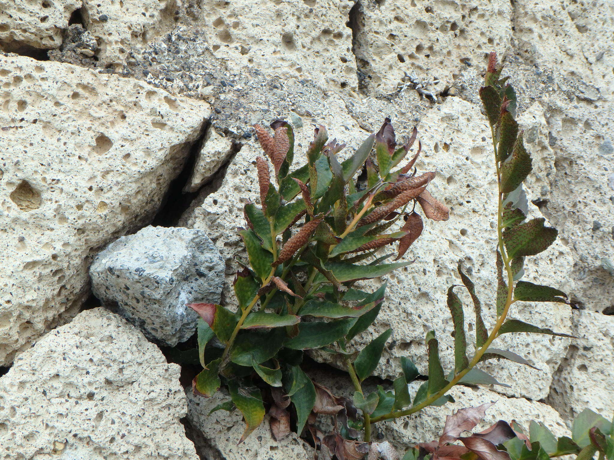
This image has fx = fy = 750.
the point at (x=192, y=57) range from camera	839 millimetres
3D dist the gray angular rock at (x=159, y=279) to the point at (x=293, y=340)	136 millimetres
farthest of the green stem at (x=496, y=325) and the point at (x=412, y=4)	The point at (x=412, y=4)
